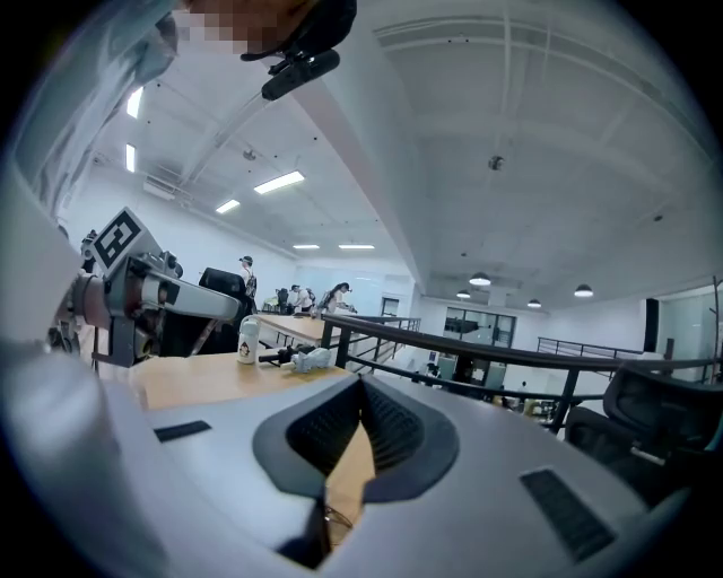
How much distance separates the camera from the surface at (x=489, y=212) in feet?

Looks like 9.7 ft.

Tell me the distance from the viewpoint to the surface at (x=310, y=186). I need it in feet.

Depth: 11.8 ft.

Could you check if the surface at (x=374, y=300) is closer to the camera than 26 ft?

Yes

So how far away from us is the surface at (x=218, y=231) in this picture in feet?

Looks like 14.0 ft.

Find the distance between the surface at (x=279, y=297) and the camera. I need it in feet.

That's 19.5 ft.

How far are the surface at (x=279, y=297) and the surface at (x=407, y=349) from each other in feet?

approx 15.7 ft

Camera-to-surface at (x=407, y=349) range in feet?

Looks like 14.1 ft.

